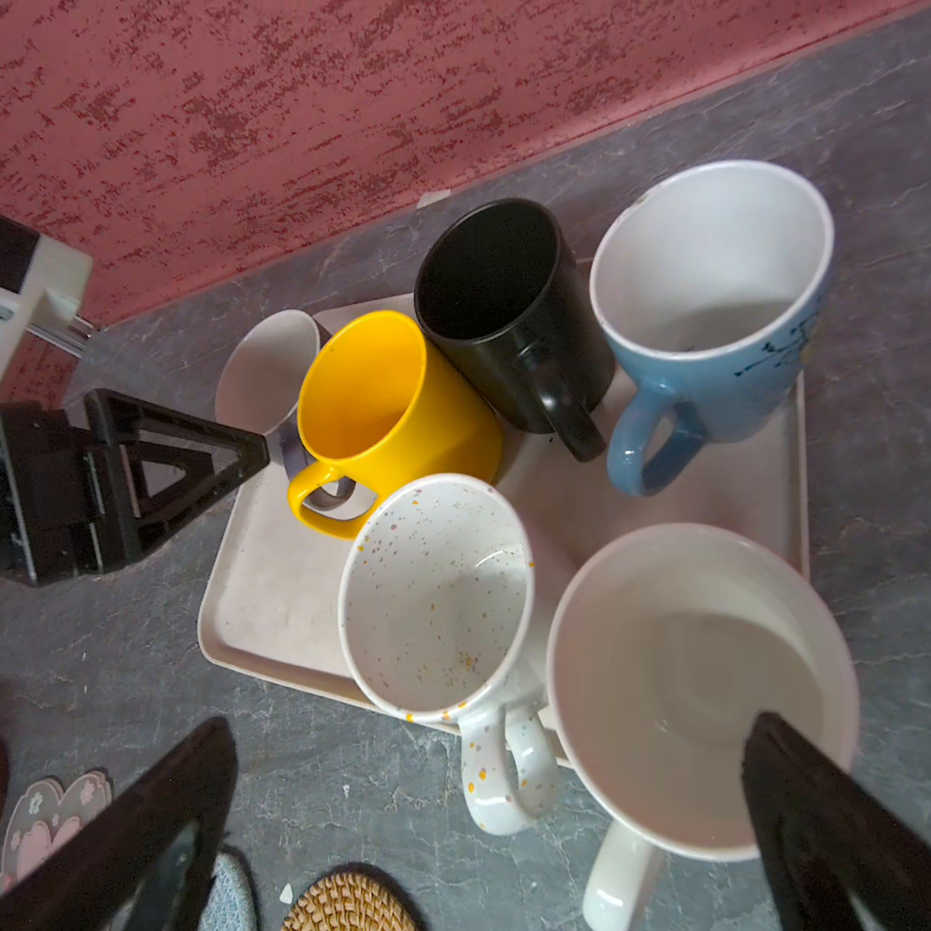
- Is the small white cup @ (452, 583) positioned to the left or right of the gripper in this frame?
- Left, as far as I can tell.
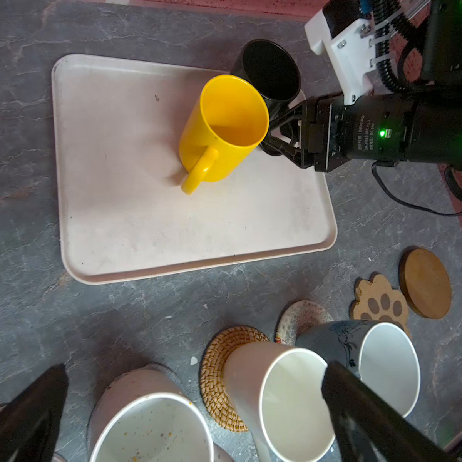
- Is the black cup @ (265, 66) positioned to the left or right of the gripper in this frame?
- Right, as far as I can tell.
